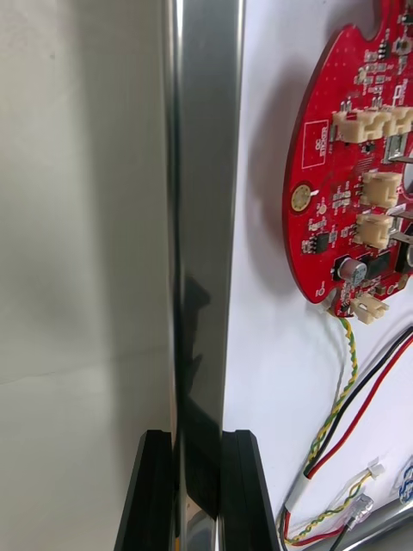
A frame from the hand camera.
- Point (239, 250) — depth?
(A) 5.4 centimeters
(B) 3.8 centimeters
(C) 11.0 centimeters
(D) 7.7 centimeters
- (C) 11.0 centimeters
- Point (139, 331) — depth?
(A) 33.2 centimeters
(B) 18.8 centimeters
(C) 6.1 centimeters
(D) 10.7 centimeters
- (D) 10.7 centimeters
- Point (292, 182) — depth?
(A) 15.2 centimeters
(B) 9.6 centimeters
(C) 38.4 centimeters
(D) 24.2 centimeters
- (B) 9.6 centimeters
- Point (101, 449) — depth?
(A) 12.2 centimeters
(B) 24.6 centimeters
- (A) 12.2 centimeters
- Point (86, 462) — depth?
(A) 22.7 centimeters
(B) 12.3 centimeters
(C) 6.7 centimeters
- (B) 12.3 centimeters
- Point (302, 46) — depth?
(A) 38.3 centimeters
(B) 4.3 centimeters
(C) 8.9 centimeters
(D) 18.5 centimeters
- (C) 8.9 centimeters
